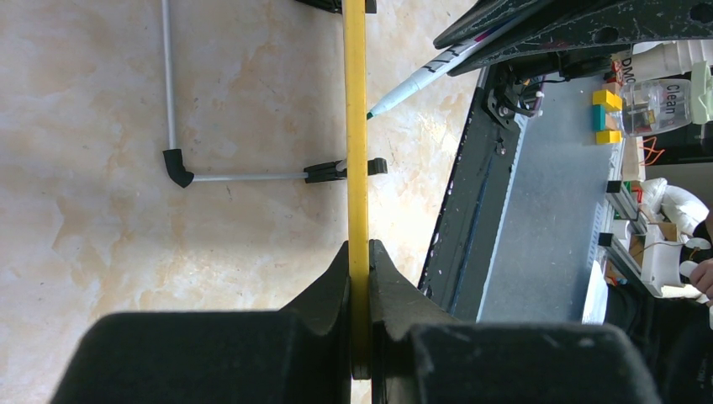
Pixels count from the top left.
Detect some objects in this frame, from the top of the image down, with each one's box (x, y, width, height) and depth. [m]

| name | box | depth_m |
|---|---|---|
| clear plastic bottle | [620, 79, 72, 57] | 0.789 |
| yellow block | [592, 90, 30, 22] | 0.753 |
| teal block | [593, 104, 13, 27] | 0.748 |
| yellow block | [596, 130, 26, 15] | 0.760 |
| white plastic bag | [641, 178, 27, 36] | 3.055 |

